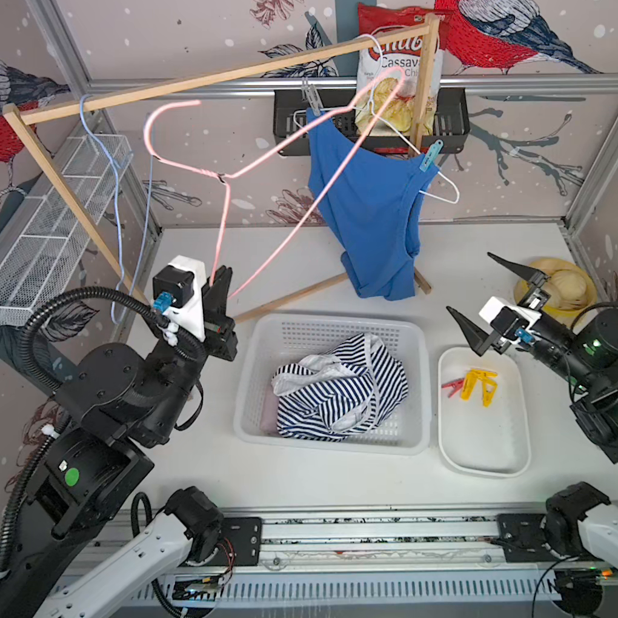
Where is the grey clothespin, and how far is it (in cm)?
(317, 105), 81.7 cm
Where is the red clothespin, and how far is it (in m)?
(455, 386), 0.922 m
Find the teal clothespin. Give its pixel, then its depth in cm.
(431, 153), 70.9 cm
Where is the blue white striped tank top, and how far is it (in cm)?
(349, 391), 77.7 cm
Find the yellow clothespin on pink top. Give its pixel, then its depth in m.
(489, 385), 0.934 m
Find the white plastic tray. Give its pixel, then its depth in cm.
(494, 439), 86.4 cm
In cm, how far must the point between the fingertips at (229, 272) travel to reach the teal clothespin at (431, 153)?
37.5
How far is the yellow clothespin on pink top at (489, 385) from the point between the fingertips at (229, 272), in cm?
64.2
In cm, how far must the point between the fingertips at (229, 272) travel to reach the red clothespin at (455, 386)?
58.2
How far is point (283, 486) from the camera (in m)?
0.814
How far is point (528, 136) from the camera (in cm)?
110.9
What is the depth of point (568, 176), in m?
1.208
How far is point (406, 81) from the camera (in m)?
0.870
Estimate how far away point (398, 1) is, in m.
0.858
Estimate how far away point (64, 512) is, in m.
0.394
